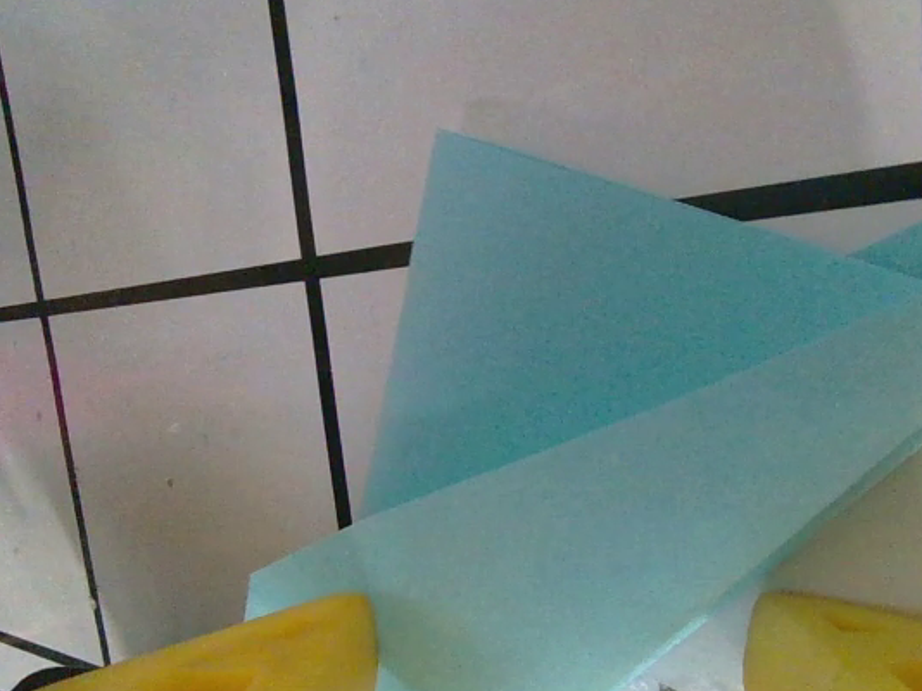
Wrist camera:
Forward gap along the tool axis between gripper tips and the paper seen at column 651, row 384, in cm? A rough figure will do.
The remaining forward travel before the fingers are even with the paper seen at column 651, row 384 is 2 cm.
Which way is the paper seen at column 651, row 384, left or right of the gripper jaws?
For alignment with the paper seen at column 651, row 384, the direction of travel is right.
